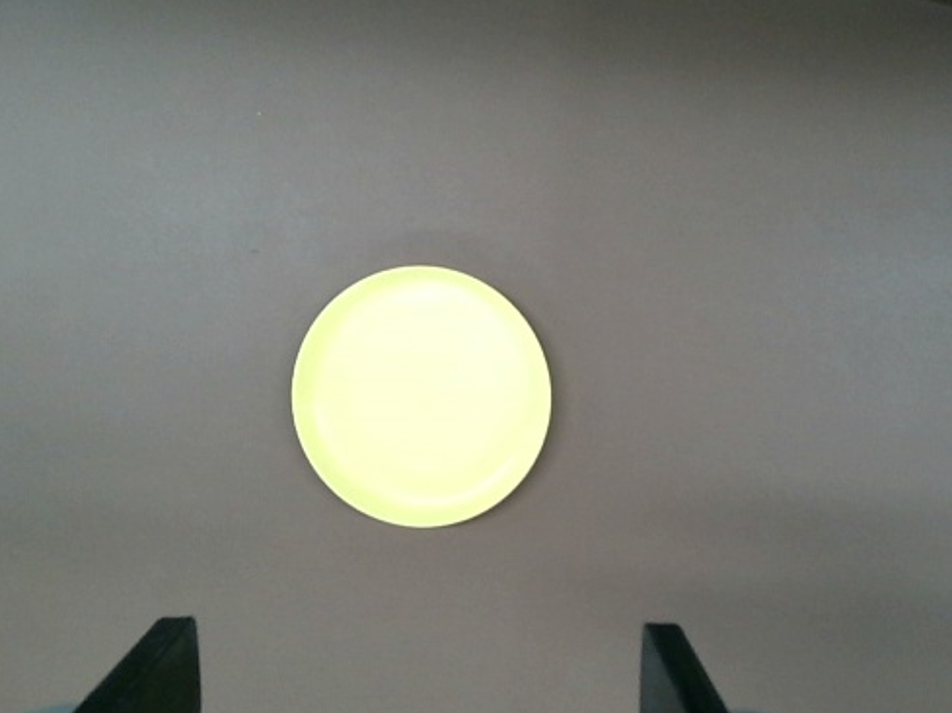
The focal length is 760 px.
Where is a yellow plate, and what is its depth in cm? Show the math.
Pixel: (423, 378)
Edge pixels: (421, 267), (421, 526)
Apparent size = 526 - 267 = 259 px
Real size ≈ 18.8 cm
Depth = focal length × real size / apparent size = 760 × 18.8 / 259 = 55.2 cm
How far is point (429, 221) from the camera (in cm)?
54.8
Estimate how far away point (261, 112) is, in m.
0.56
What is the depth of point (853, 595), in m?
0.53
